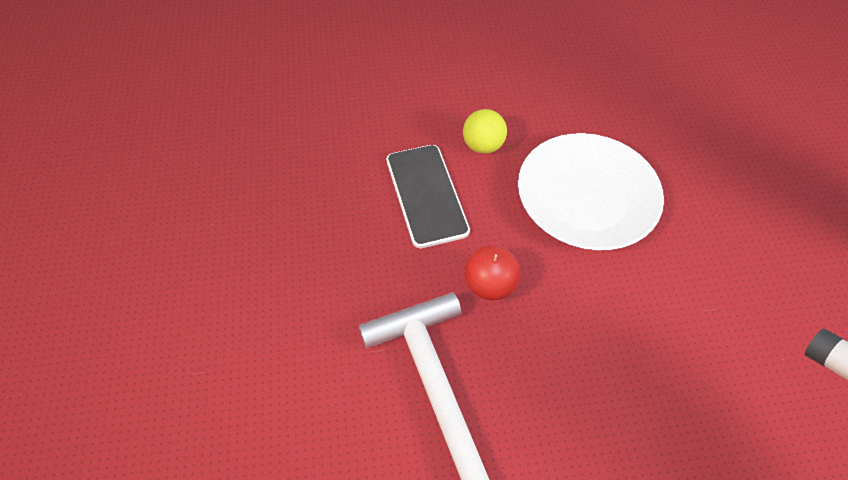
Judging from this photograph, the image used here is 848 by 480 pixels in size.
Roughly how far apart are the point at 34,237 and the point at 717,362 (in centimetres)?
80.4

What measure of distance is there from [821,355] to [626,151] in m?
0.34

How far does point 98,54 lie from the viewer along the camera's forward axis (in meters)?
0.91

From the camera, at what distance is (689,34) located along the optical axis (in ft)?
3.06

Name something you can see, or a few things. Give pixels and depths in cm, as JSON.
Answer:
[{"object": "hammer", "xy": [431, 373], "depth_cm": 62.4}, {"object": "phone", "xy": [427, 196], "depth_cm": 76.1}]

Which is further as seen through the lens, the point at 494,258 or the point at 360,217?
the point at 360,217

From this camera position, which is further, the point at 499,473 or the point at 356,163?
the point at 356,163

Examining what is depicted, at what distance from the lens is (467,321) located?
68.2 cm

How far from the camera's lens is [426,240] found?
0.73 meters

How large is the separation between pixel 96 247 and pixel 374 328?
36.0 centimetres

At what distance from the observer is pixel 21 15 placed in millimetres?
950

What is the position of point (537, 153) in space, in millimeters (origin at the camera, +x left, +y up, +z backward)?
(-146, 111, -781)

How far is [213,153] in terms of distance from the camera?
0.81 meters

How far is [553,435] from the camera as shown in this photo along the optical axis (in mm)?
616

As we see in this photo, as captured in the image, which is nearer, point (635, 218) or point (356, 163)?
point (635, 218)

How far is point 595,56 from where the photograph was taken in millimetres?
907

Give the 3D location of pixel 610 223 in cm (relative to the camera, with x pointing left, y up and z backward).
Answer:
(-22.9, 2.0, -74.6)

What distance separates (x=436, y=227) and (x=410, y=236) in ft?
0.11
